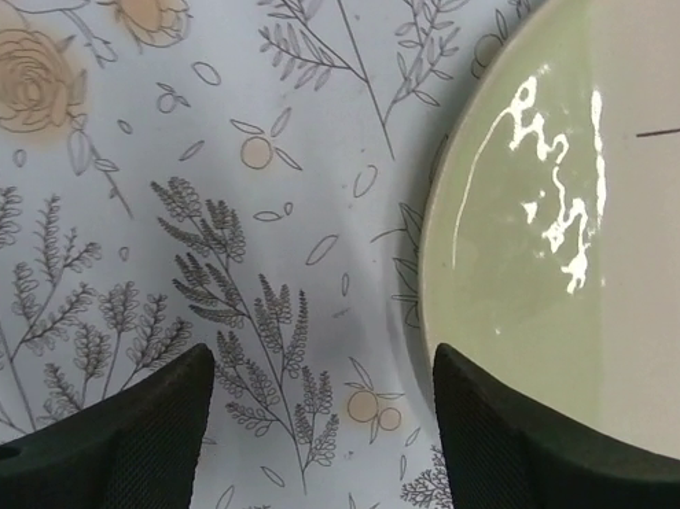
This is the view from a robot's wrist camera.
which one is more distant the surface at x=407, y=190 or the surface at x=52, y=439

surface at x=407, y=190

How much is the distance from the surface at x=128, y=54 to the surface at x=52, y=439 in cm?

10.9

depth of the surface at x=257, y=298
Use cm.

16.7

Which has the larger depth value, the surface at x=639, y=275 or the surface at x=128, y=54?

surface at x=639, y=275

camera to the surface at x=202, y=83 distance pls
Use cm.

15.4

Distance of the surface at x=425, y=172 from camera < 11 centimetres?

no

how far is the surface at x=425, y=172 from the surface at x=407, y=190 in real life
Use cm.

0.8

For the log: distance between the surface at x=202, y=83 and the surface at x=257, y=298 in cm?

6.5

